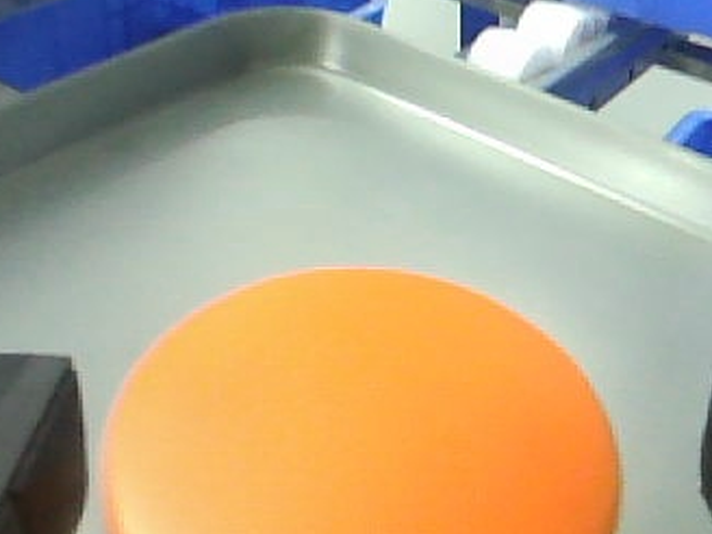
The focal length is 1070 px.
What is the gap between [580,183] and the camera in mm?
312

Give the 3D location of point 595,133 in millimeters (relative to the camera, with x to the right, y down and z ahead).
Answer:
(72, -39, 314)

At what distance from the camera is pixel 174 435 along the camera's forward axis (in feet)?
0.374

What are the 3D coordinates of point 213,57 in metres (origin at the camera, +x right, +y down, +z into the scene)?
(-0.044, -0.065, 0.330)

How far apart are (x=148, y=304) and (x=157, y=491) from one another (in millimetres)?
151

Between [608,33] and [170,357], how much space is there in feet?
1.059

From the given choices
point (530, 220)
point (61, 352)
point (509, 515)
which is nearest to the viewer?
point (509, 515)

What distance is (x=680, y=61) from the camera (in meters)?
0.405

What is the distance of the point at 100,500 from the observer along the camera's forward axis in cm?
21.3

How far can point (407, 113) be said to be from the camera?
1.087 ft

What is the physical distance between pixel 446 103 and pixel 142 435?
233 mm

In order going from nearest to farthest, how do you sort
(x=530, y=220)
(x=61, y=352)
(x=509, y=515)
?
(x=509, y=515) < (x=61, y=352) < (x=530, y=220)

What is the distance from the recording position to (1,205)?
28.0cm

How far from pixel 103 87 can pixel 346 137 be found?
71 millimetres

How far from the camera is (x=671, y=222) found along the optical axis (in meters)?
0.301

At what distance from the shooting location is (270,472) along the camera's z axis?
11.1cm

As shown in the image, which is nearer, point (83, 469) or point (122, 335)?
point (83, 469)

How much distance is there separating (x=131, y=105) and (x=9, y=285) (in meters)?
0.076

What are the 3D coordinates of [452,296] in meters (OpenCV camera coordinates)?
(0.012, 0.003, 0.129)

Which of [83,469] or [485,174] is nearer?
[83,469]

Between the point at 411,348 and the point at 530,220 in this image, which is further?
the point at 530,220

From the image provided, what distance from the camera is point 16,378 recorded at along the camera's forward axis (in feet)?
0.366
